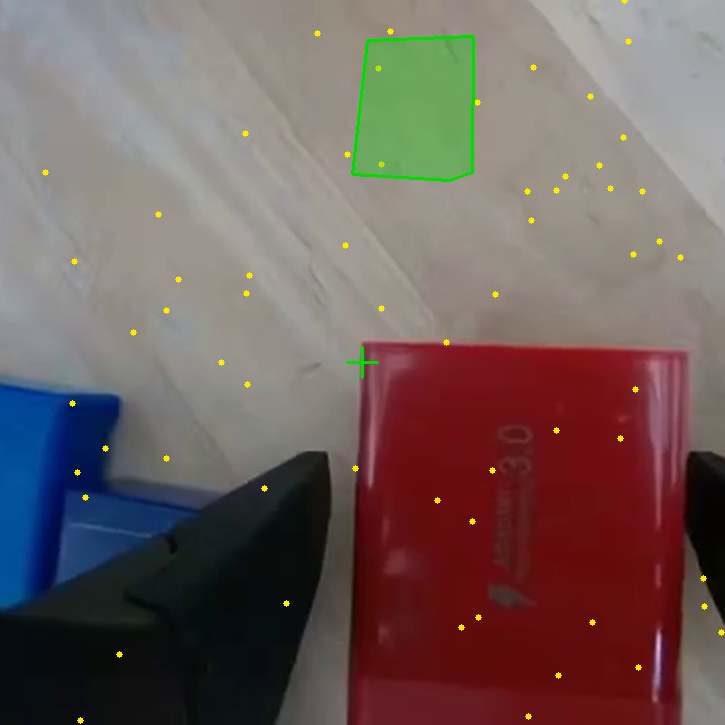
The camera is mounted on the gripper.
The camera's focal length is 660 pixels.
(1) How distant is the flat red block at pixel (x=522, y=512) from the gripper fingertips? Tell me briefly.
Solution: 2.3 centimeters in a straight line.
